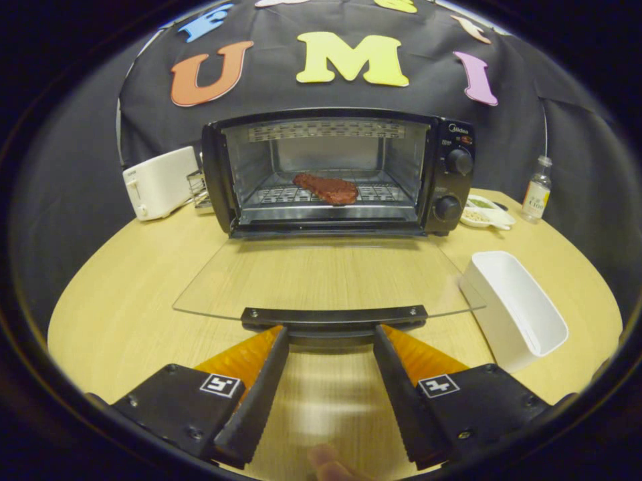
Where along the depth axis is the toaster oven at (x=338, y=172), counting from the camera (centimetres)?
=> ~43.9 centimetres
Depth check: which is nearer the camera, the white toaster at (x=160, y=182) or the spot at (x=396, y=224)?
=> The spot at (x=396, y=224)
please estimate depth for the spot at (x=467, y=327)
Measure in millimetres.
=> ~155 millimetres
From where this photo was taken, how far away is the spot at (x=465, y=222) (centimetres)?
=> ~33.9 centimetres
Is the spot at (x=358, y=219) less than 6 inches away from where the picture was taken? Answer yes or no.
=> No
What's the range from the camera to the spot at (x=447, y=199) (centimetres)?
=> ~24.1 centimetres
